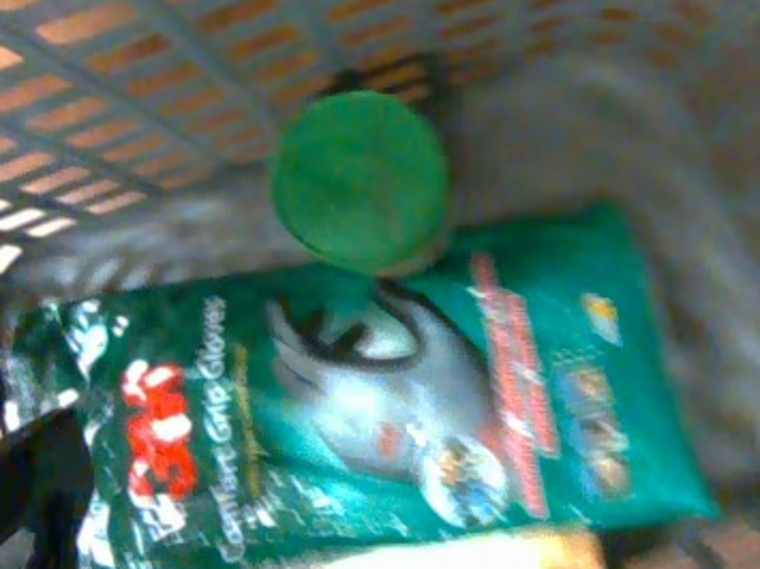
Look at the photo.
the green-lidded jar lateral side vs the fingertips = Left
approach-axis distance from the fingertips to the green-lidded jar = 164 millimetres
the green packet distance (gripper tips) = 215 millimetres
